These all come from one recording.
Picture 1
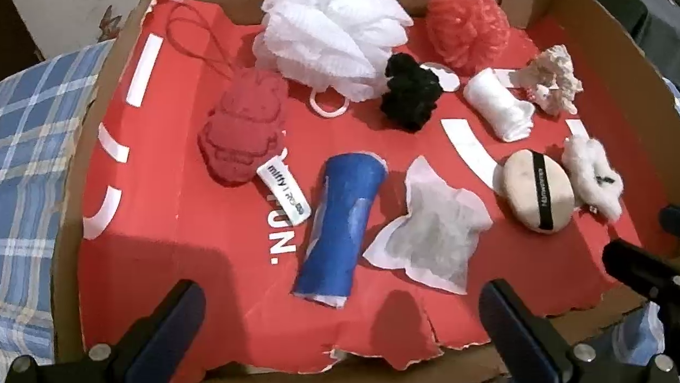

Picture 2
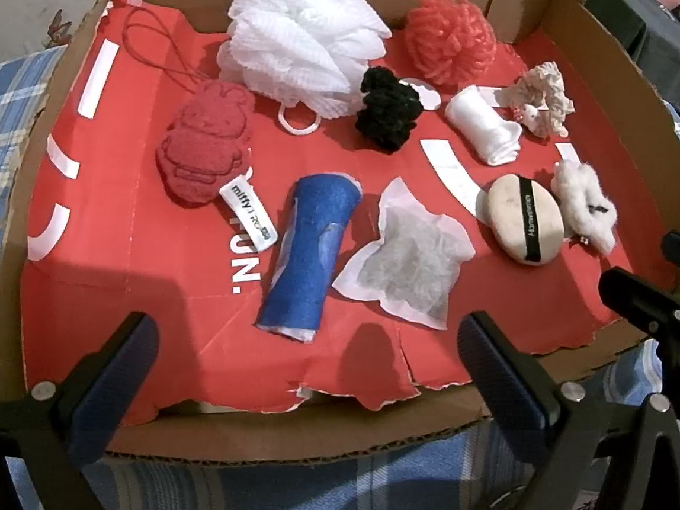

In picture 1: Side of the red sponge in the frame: right.
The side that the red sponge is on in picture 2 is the left.
